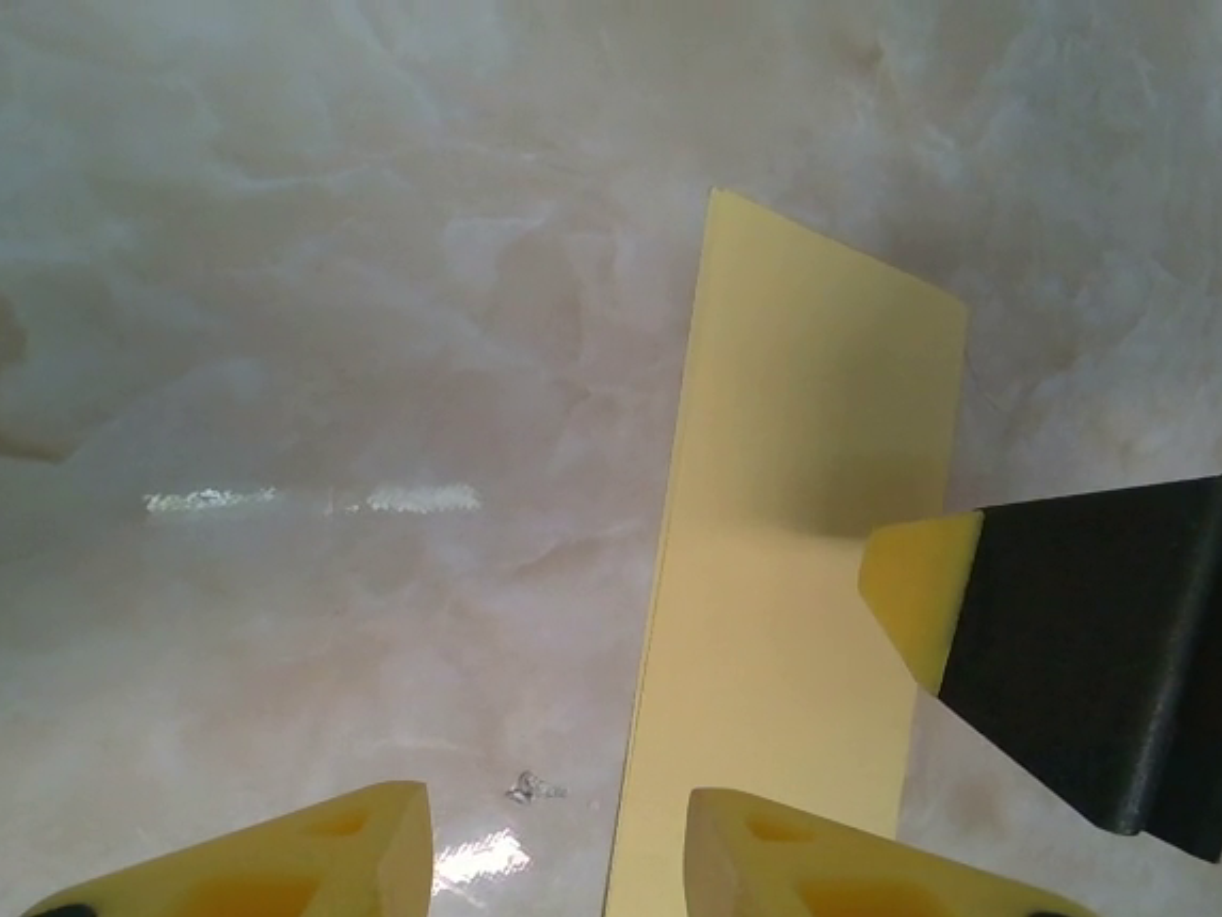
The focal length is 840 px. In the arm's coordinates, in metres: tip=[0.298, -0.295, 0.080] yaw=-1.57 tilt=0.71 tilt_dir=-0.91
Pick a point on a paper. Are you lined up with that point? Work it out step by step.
Paper: pixel (815, 421)
Going straight down, the gripper lands at: (348, 696)
Offset right in the image ~ 0.117 m
Offset up in the image ~ 0.054 m
Image right, in the arm's axes = (cos(yaw), sin(yaw)) = (cos(-1.57), sin(-1.57)) = (0.001, -1.000)
Image up, in the arm's axes = (-sin(yaw), cos(yaw)) = (1.000, 0.001)
Move = offset right * image right + offset up * image up = 0.117 * (0.001, -1.000) + 0.054 * (1.000, 0.001) = (0.054, -0.117) m
Target = tip + move = (0.298, -0.295) + (0.054, -0.117) = (0.352, -0.412) m
Distance to move = sqrt(0.054**2 + (-0.117)**2) = 0.129 m
Lined up (within 0.02 m)? 0.129 >= 0.02, so no
